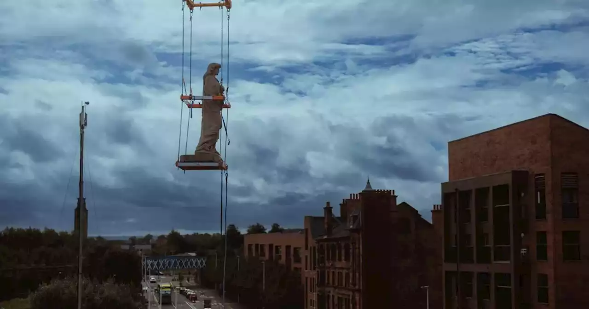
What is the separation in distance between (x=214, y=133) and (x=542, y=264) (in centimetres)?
2539

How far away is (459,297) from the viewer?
6094 centimetres

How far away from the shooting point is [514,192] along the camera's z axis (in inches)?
2066

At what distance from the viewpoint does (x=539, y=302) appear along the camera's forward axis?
50.5 m

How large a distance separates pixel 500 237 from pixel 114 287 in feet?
109

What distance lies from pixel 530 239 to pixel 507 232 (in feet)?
10.0

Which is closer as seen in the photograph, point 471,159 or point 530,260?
point 530,260

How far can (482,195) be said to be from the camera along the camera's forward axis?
57875 millimetres

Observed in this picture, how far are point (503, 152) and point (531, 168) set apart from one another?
4.63 metres

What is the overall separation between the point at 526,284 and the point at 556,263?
344cm

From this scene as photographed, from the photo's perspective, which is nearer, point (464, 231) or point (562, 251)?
point (562, 251)

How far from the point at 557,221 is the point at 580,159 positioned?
436cm

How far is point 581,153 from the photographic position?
50.0m

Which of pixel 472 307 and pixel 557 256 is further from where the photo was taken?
pixel 472 307

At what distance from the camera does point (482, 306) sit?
57406 mm

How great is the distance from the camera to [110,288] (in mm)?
66188

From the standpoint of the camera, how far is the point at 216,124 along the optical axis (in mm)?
37875

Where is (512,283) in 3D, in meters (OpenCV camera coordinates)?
(14.82, 8.73, 52.03)

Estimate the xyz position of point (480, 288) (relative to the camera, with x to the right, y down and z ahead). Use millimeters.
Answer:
(14036, 10105, 57938)

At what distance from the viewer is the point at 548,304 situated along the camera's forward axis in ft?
163

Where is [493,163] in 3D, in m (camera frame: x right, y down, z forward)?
(15.09, 0.72, 58.25)
